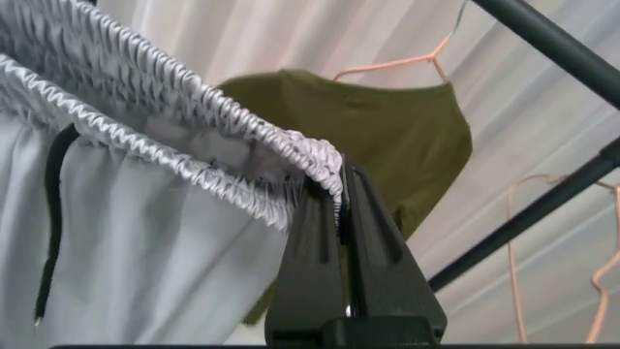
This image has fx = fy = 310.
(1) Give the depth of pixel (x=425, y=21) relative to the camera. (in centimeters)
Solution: 88.2 centimeters.
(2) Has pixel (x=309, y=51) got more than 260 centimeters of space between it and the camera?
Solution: No.
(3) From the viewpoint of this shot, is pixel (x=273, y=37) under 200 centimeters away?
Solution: Yes.
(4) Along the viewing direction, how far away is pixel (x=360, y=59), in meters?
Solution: 0.986 meters.
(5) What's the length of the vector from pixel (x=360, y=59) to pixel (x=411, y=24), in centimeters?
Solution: 17.3 centimeters.
